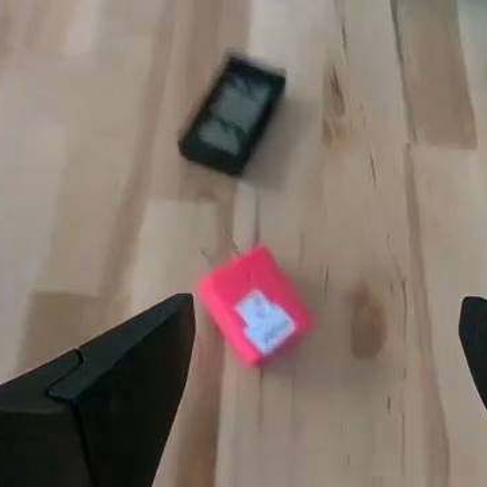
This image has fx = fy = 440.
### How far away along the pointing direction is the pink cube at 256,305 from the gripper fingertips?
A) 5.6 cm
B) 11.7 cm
A

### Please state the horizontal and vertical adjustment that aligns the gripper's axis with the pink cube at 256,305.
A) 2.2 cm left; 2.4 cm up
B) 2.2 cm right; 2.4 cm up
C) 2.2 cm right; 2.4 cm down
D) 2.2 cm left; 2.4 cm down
D

